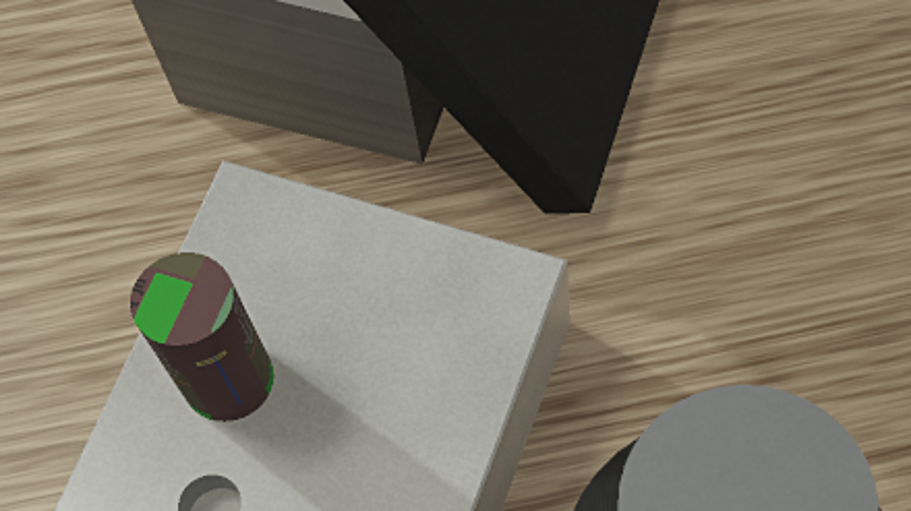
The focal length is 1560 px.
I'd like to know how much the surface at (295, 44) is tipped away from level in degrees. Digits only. 90
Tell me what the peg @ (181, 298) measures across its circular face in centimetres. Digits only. 1.5
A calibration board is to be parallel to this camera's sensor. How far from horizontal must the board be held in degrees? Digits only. 28
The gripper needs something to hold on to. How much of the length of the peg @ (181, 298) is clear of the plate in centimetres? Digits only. 3.1
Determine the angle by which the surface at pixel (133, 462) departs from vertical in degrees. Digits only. 90
